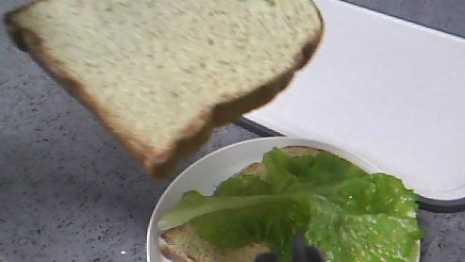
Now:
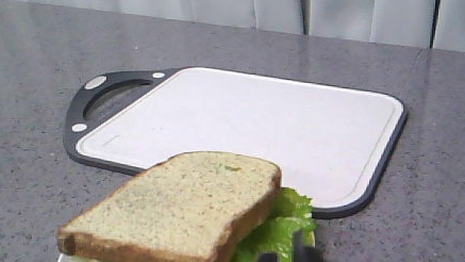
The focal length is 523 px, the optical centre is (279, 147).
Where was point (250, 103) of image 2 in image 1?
[359, 47]
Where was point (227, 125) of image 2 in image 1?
[331, 72]
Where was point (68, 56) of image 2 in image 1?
out of view
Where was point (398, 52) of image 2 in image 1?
out of view
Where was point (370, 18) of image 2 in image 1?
out of view
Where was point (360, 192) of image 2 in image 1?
out of view
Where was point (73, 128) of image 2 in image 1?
hidden
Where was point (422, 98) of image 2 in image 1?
out of view
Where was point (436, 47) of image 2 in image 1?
out of view
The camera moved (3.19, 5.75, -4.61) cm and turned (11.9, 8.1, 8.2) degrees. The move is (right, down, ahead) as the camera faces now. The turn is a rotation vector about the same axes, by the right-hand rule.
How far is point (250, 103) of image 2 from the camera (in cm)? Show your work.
Same point in image 1: (359, 47)
Lens distortion: small
Without the rotation = (359, 47) rotated by (-11.9, -8.1, -8.2) degrees = (277, 152)
Shift in y = 152 - 103 = 49 px
Pixels from centre = 152 - 147 = 5 px
Depth = (focal length * move down - pixels from centre * move ahead) / shift = (523 * 5.75 - 5 * (-4.61)) / 49 = (3007.25 - (-23.05)) / 49 = 3030.3 / 49 = 61.8 cm
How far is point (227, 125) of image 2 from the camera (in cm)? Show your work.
Same point in image 1: (331, 72)
Lens distortion: small
Without the rotation = (331, 72) rotated by (-11.9, -8.1, -8.2) degrees = (253, 180)
Shift in y = 180 - 125 = 55 px
Pixels from centre = 180 - 147 = 33 px
Depth = (focal length * move down - pixels from centre * move ahead) / shift = (523 * 5.75 - 33 * (-4.61)) / 55 = (3007.25 - (-152.13)) / 55 = 3159.38 / 55 = 57.4 cm
